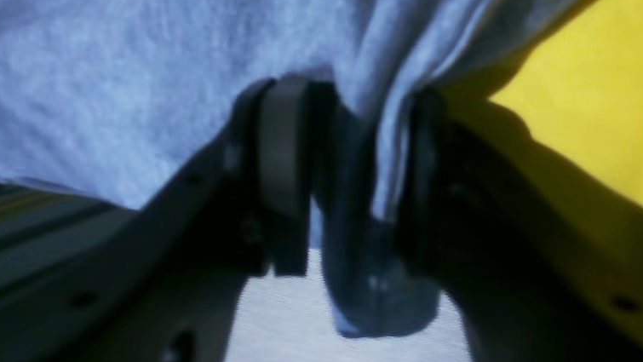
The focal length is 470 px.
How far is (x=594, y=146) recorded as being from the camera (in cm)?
9.4

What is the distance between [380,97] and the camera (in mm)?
93

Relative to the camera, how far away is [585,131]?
9.3 cm

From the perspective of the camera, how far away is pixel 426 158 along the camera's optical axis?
8.5 cm

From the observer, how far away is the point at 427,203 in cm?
8.7

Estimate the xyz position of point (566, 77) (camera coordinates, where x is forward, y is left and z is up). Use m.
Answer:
(0.090, -0.050, 0.021)

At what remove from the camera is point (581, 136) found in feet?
0.31

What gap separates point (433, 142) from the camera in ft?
0.28

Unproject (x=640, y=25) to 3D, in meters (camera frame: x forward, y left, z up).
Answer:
(0.082, -0.060, 0.029)

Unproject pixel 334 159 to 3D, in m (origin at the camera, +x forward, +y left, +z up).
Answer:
(0.096, -0.003, 0.005)

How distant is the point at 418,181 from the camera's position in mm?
87

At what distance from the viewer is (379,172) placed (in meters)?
0.10
